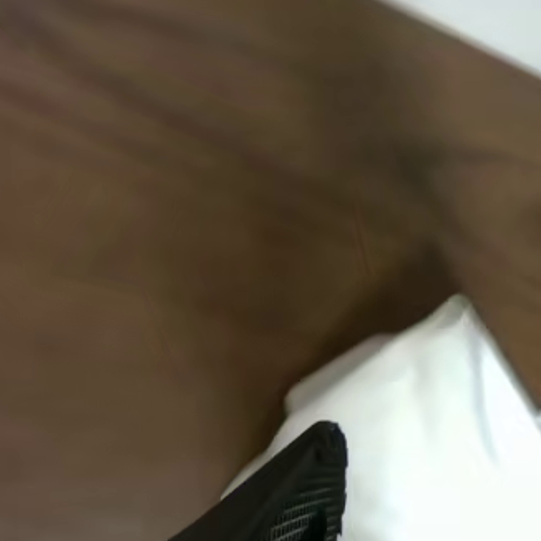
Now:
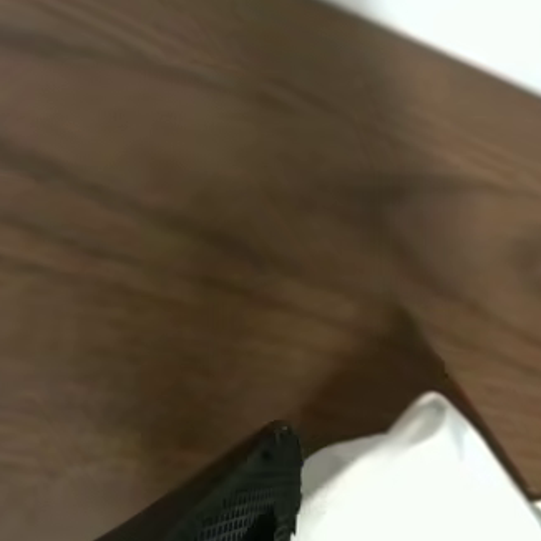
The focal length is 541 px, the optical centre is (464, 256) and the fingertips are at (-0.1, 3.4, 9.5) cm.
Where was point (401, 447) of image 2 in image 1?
[428, 330]
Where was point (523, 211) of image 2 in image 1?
[538, 181]
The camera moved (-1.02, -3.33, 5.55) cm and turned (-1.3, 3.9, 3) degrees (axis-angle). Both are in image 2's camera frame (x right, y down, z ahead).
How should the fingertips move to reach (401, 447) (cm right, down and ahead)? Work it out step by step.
Same point in image 1: (428, 330)
Lens distortion: small
With the camera's turn undone = (428, 330) rotated by (1.3, -3.9, -3) degrees = (395, 321)
Shift in y = 321 - 447 = -126 px
Pixels from centre = 321 - 256 = 65 px
Depth = (focal length · move down - pixels from centre · move ahead) / shift = (541 · (-3.33) - 65 · 5.55) / (-126) = (-1801.53 - 360.75) / (-126) = -2162.28 / (-126) = 17.2 cm
Right of the camera = (x - centre x) · depth / focal length = (401 - 464) · 17.2 / 541 = -2.0 cm
Down from the camera = (y - centre y) · depth / focal length = (447 - 256) · 17.2 / 541 = 6.1 cm
Offset = (right, down, depth) - fingertips = (-2.0, 6.1, 17.2) - (-0.1, 3.4, 9.5) = (-1.9, 2.7, 7.7) cm
Between the fingers? no
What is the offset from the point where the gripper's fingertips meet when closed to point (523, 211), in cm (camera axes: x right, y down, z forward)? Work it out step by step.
Same point in image 1: (538, 181)
Lens distortion: small
With the camera's turn undone = (538, 181) rotated by (1.3, -3.9, -3) degrees = (497, 166)
Shift in y = 166 - 211 = -45 px
Pixels from centre = 166 - 256 = -90 px
Depth = (focal length · move down - pixels from centre · move ahead) / shift = (541 · (-3.33) - (-90) · 5.55) / (-45) = (-1801.53 - (-499.5)) / (-45) = -1302.03 / (-45) = 28.9 cm
Right of the camera = (x - centre x) · depth / focal length = (523 - 464) · 28.9 / 541 = 3.2 cm
Down from the camera = (y - centre y) · depth / focal length = (211 - 256) · 28.9 / 541 = -2.4 cm
Offset = (right, down, depth) - fingertips = (3.2, -2.4, 28.9) - (-0.1, 3.4, 9.5) = (3.3, -5.8, 19.4) cm
Between the fingers? no
